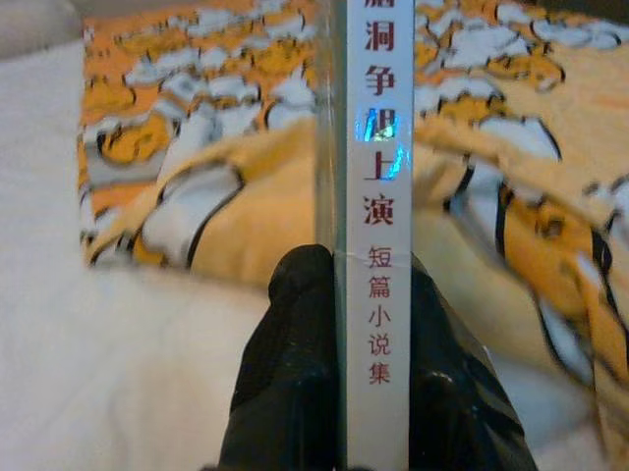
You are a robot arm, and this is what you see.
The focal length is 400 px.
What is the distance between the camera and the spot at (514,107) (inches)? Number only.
19.5

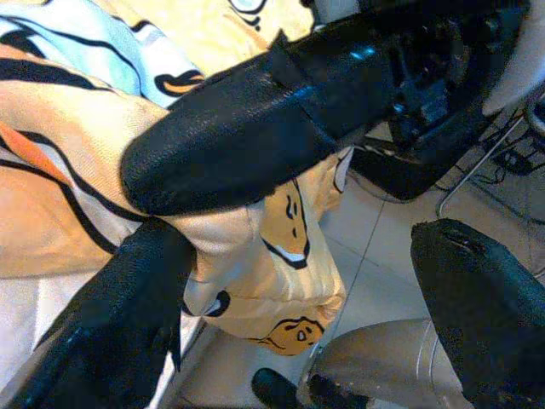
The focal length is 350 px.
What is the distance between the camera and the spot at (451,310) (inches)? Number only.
3.2

